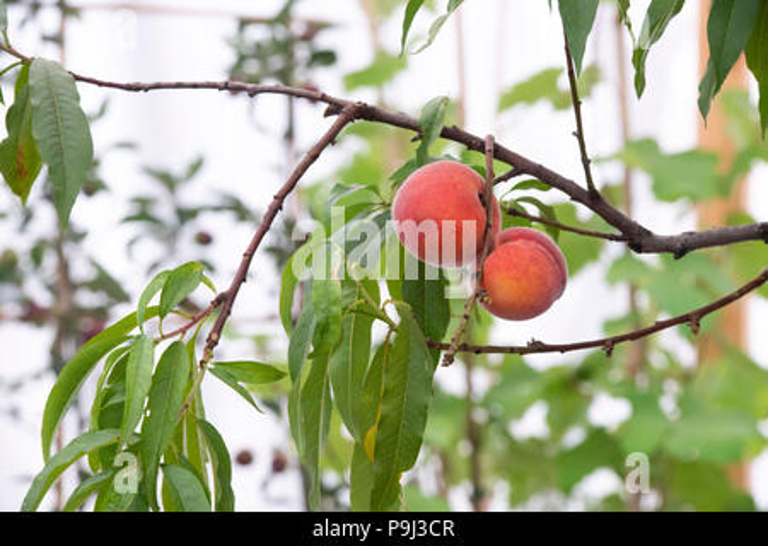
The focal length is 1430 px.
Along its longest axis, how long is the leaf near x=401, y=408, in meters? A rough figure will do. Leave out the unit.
0.12
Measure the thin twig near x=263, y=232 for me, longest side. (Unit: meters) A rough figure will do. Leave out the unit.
0.21
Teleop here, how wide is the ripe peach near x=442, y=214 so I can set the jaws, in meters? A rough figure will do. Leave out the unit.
0.06
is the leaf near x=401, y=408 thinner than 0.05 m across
yes
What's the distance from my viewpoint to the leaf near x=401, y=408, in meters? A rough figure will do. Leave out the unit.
0.85
